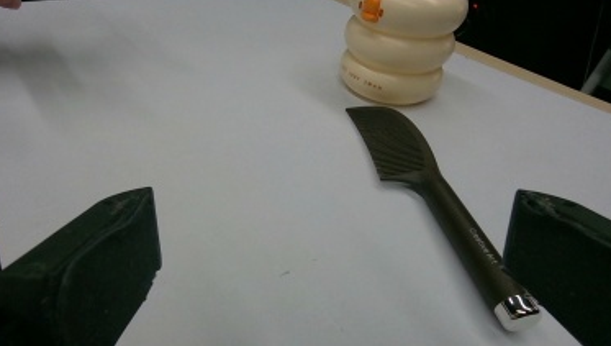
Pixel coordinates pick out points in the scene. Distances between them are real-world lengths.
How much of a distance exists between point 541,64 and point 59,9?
1730mm

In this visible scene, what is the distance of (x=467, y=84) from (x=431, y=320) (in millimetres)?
295

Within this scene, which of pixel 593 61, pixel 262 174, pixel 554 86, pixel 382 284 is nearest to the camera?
pixel 382 284

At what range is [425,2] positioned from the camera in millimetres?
279

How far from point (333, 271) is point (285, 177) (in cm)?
8.1

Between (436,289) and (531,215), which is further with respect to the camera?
(436,289)

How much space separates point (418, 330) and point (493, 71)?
36.2 cm

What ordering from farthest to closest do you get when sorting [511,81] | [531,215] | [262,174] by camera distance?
[511,81]
[262,174]
[531,215]

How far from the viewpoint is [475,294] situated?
0.633 ft

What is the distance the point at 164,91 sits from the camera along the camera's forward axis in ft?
1.08

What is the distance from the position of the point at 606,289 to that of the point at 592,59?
187.1cm

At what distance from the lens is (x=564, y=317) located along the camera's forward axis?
0.07m

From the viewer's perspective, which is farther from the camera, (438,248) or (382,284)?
(438,248)

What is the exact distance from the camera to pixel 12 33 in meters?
0.39

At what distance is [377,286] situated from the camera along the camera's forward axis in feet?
0.63

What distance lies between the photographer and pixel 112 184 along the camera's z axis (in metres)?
0.23

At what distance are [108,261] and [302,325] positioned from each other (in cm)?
12.7

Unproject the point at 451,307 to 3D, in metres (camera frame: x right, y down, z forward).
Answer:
(0.076, 0.070, 0.186)

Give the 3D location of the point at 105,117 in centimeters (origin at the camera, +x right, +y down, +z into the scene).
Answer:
(-16.5, -4.6, 29.0)

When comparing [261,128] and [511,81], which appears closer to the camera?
[261,128]

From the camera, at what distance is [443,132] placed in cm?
31.5

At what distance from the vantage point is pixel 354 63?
1.097ft

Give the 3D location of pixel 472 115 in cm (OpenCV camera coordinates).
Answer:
(15.9, -5.4, 34.0)
